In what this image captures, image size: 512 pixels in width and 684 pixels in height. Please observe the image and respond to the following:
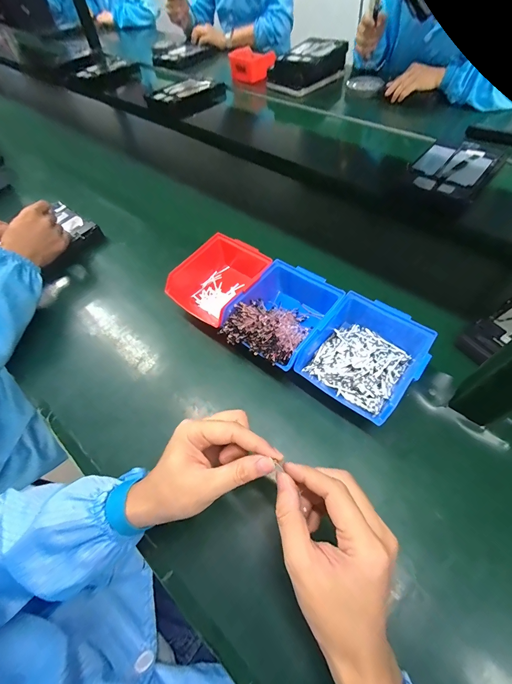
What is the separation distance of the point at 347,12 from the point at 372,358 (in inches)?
82.31

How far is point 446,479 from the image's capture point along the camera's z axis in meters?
0.342

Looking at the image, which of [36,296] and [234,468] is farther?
[36,296]

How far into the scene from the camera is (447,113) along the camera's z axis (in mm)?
852

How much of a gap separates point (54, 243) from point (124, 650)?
1.884ft

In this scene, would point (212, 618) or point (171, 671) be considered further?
point (171, 671)

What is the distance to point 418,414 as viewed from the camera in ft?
1.221

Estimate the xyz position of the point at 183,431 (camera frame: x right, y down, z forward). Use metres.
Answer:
(-0.065, 0.080, 0.264)

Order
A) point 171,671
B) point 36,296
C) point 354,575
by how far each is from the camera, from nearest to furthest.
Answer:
point 354,575, point 171,671, point 36,296

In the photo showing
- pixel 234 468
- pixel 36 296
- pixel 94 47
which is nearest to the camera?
pixel 234 468

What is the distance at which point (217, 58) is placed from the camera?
1.234 metres

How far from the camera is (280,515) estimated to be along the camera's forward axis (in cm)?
22.8

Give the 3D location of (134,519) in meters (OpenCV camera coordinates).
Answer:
(-0.106, 0.155, 0.257)

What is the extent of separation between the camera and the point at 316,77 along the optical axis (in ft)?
3.106

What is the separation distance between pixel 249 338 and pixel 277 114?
102.2cm

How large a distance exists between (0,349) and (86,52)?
1.719 meters

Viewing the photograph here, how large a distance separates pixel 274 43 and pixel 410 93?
720 mm

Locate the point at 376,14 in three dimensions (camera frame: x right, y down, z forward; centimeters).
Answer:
(33.1, -89.4, 80.7)

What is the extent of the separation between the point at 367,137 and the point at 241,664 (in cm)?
139.0

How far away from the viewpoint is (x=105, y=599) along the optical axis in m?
0.378

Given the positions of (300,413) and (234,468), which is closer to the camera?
(234,468)

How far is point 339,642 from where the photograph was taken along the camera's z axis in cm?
19.2

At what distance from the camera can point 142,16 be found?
1.507 metres
